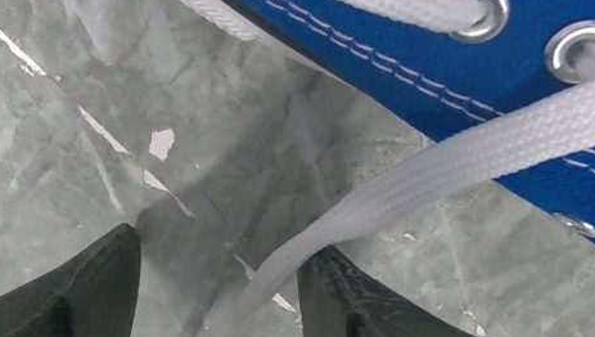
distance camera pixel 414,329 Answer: From the viewpoint of this photo, pixel 414,329 is 8.4 centimeters away.
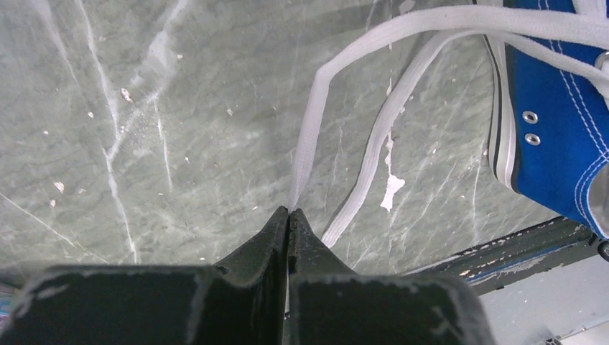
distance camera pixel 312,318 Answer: From the viewpoint of this photo, pixel 312,318 is 3.1 centimeters away.
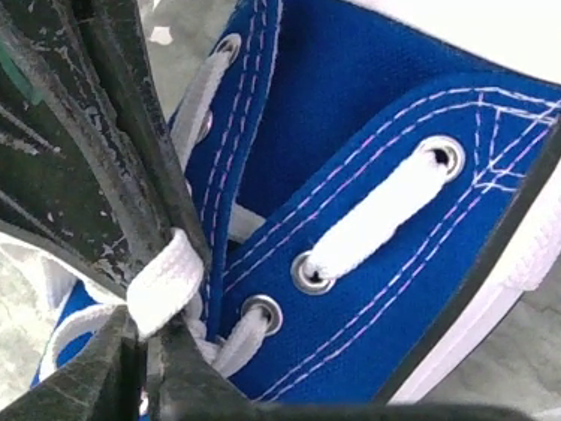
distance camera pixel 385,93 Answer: From the viewpoint of this photo, pixel 385,93 is 13.2 centimeters away.
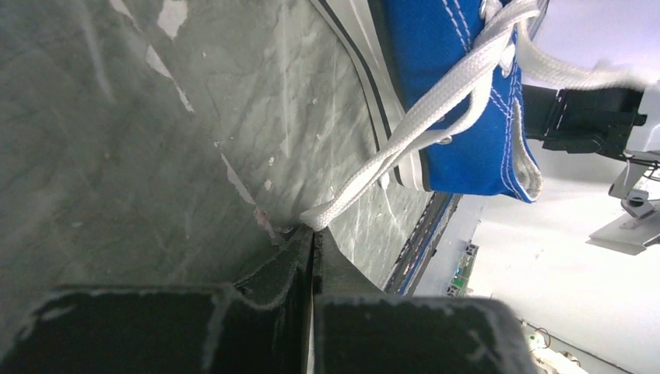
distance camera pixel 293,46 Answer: From the viewpoint of this photo, pixel 293,46 is 10.7 centimeters away.
